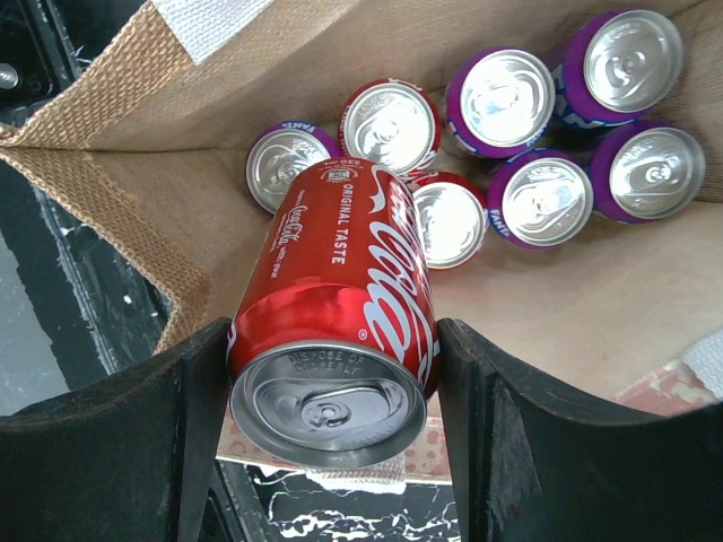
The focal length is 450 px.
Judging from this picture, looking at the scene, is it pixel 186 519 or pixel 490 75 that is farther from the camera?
pixel 490 75

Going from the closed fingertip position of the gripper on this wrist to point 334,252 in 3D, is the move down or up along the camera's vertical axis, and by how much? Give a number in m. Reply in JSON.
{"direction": "up", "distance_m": 0.023}

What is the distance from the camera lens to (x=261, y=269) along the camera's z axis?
5.29 inches

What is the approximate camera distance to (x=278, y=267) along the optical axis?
128mm

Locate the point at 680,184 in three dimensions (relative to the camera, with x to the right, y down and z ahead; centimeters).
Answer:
(19.2, -5.5, 26.5)

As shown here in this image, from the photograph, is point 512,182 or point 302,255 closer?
point 302,255

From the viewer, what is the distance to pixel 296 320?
0.362 ft

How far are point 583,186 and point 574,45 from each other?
0.272 feet

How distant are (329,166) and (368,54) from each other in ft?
0.402

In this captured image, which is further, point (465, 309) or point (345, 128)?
point (465, 309)

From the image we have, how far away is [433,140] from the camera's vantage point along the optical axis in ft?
0.886

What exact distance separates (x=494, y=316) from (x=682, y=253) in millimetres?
105

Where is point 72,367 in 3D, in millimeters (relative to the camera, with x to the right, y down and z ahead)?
(-292, 93, 444)

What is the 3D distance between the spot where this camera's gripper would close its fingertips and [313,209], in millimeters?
40

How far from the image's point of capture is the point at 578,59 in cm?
25.7

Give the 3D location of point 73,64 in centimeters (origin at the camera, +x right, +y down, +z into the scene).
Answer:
(-24.7, -18.0, 37.6)

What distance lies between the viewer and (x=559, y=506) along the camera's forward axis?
6.6cm

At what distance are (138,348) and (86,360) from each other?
58mm

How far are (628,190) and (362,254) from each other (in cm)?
22.2

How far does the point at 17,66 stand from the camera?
0.377m

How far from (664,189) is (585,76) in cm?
8.4

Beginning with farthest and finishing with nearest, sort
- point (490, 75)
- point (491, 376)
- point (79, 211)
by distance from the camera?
point (490, 75) > point (79, 211) > point (491, 376)

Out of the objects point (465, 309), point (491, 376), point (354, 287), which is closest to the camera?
point (491, 376)

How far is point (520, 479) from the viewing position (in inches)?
3.01

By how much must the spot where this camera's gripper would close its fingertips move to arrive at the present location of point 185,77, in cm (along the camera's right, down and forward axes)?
(-5.3, -8.5, 0.3)

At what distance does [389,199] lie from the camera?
164mm

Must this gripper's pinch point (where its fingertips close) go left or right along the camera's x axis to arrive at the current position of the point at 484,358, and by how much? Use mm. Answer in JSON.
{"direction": "right", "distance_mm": 36}
